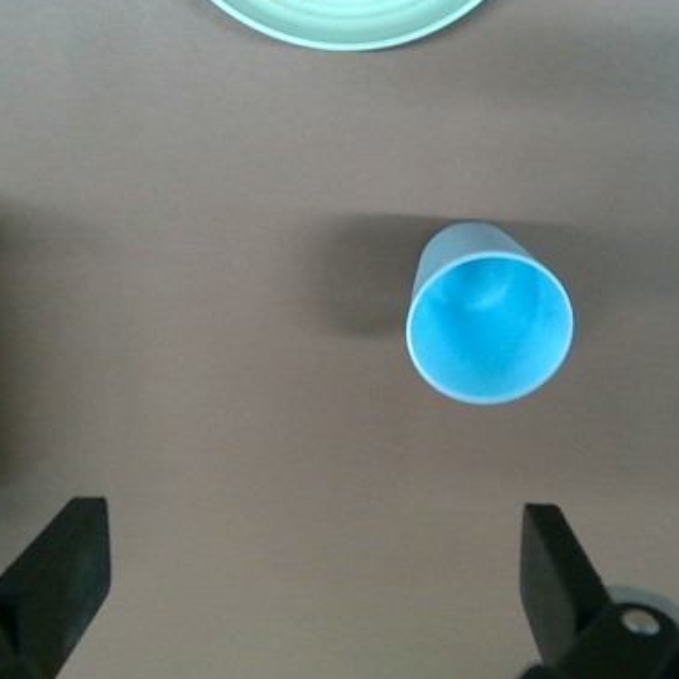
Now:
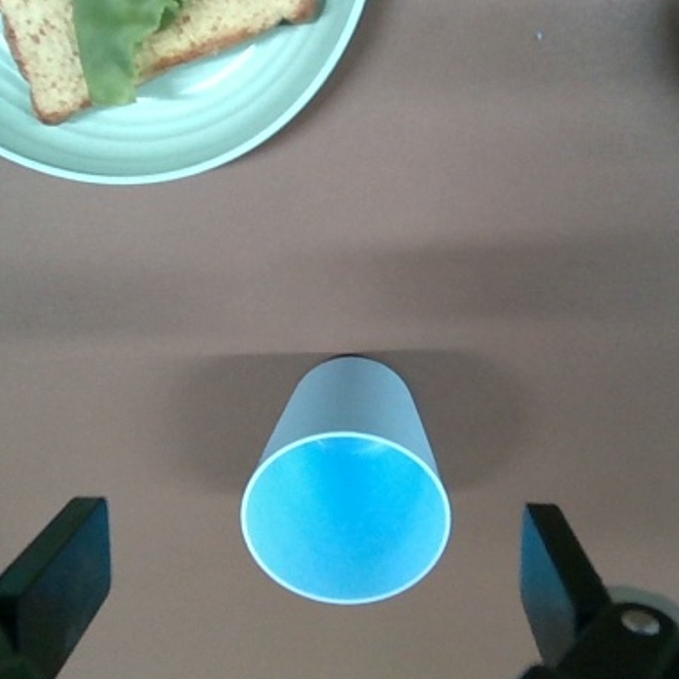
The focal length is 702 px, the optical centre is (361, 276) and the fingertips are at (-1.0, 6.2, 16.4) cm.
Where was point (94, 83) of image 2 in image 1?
out of view
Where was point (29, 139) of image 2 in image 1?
[249, 5]
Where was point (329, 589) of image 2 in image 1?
[459, 388]
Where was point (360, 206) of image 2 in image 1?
[504, 93]
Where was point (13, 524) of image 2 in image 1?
[162, 353]
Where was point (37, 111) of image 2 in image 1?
out of view
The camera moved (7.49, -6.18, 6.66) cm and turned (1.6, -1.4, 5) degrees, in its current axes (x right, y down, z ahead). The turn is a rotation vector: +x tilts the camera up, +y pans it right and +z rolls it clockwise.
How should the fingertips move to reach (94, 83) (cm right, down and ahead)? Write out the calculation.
In image 1: out of view, so can't triangulate
Estimated depth ~ 24.7 cm
Right of the camera = (x - centre x) * depth / focal length = (94 - 361) * 24.7 / 702 = -9.4 cm
Down from the camera = (y - centre y) * depth / focal length = (83 - 276) * 24.7 / 702 = -6.8 cm
Offset = (right, down, depth) - fingertips = (-9.4, -6.8, 24.7) - (-1.0, 6.2, 16.4) = (-8.4, -13.0, 8.3) cm
Would the fingertips close on that exact spot? no
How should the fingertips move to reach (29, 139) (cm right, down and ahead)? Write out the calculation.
In image 1: (249, 5)
Lens distortion: small
Without the rotation = (249, 5) rotated by (-1.6, 1.4, -5) degrees = (246, 38)
Shift in x = 246 - 29 = 217 px
Pixels from centre = 246 - 361 = -115 px
Depth = (focal length * move right - pixels from centre * move ahead) / shift = (702 * 7.49 - (-115) * 6.66) / 217 = (5257.98 - (-765.9)) / 217 = 6023.88 / 217 = 27.8 cm
Right of the camera = (x - centre x) * depth / focal length = (29 - 361) * 27.8 / 702 = -13.1 cm
Down from the camera = (y - centre y) * depth / focal length = (139 - 276) * 27.8 / 702 = -5.4 cm
Offset = (right, down, depth) - fingertips = (-13.1, -5.4, 27.8) - (-1.0, 6.2, 16.4) = (-12.1, -11.6, 11.4) cm
Would the fingertips close on that exact spot? no
